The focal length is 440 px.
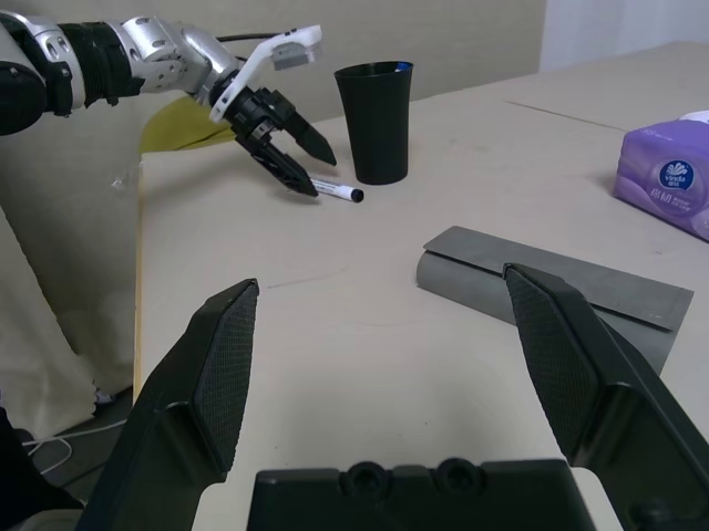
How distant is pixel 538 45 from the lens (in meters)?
1.425

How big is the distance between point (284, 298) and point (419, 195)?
8.12 inches

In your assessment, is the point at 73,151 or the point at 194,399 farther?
the point at 73,151

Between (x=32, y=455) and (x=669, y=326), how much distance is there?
1473mm

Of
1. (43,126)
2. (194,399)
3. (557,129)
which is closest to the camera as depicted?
(194,399)

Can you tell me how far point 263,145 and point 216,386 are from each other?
1.276 ft

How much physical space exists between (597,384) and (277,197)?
17.85 inches

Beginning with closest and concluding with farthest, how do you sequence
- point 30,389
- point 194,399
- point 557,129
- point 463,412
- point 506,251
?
1. point 194,399
2. point 463,412
3. point 506,251
4. point 557,129
5. point 30,389

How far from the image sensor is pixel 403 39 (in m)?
1.232

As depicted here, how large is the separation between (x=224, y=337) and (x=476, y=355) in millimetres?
197

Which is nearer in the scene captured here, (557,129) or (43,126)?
(557,129)

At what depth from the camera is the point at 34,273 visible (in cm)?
114.3

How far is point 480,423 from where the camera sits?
223 millimetres

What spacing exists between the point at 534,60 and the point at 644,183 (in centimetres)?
128.5

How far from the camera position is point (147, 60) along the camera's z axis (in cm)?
39.2

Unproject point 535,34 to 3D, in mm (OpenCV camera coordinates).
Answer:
(598, -745, 1401)

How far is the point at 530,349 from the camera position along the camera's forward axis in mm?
113

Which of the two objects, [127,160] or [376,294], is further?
[127,160]

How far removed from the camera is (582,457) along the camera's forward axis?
3.43 inches

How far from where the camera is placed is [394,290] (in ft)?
1.075

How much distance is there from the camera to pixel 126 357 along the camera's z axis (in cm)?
133.6

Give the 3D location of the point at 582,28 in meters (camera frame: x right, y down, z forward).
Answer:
(0.717, -0.734, 1.341)

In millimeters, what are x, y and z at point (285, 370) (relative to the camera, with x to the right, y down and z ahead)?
(-41, 66, 271)
